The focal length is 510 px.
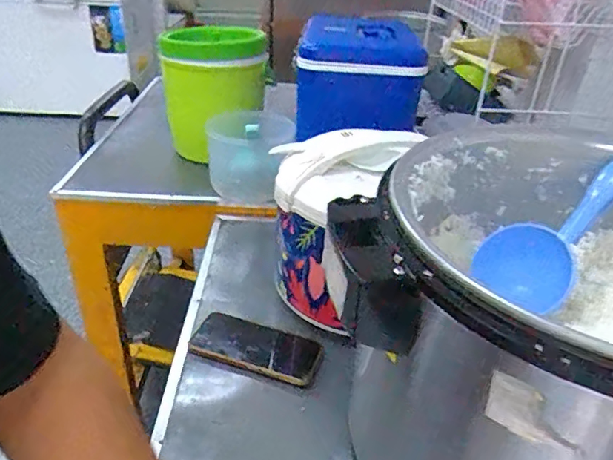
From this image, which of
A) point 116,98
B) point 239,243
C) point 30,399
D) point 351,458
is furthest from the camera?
point 116,98

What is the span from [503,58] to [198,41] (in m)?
0.601

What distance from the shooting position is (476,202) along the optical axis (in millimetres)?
563

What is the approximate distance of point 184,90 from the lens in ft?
3.289

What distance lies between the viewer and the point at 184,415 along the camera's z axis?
594 mm

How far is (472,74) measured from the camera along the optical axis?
108.7 cm

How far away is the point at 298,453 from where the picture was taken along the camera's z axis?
56.3 centimetres

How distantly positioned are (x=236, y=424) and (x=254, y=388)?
0.049m

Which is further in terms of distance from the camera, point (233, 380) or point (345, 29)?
point (345, 29)

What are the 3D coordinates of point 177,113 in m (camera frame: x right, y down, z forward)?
(-0.260, -0.233, 1.020)

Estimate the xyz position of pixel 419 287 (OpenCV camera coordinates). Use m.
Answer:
(0.074, 0.038, 0.337)

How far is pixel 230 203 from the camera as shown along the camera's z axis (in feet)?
3.084

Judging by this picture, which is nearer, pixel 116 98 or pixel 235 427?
pixel 235 427

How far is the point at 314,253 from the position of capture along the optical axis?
635mm

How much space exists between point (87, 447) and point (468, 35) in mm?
1054

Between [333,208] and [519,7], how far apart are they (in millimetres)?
607

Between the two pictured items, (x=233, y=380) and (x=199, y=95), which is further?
(x=199, y=95)

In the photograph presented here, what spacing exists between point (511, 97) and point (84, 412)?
1.051m

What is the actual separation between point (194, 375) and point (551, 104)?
69.5 cm

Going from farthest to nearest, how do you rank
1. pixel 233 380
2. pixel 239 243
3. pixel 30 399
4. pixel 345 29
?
pixel 345 29 > pixel 239 243 > pixel 233 380 > pixel 30 399

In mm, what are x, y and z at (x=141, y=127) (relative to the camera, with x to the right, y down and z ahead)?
(-533, -332, 1637)

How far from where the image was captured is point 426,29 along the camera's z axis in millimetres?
1243

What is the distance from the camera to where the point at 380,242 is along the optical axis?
37.0 cm
